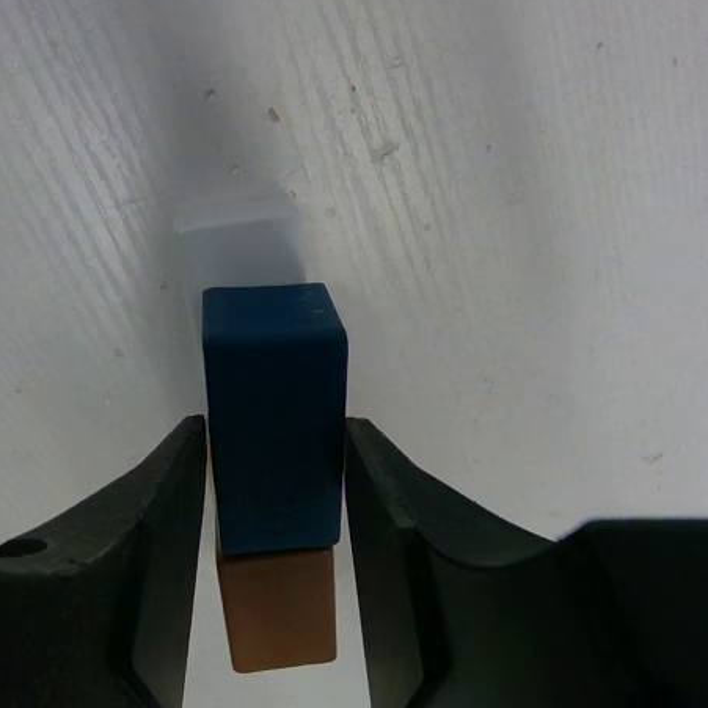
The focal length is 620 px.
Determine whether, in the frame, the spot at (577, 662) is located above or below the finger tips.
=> Below.
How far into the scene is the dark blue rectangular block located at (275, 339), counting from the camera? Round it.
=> 0.13 m.
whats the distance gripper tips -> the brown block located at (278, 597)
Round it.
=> 0.05 m.
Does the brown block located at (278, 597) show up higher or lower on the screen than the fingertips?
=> Lower.
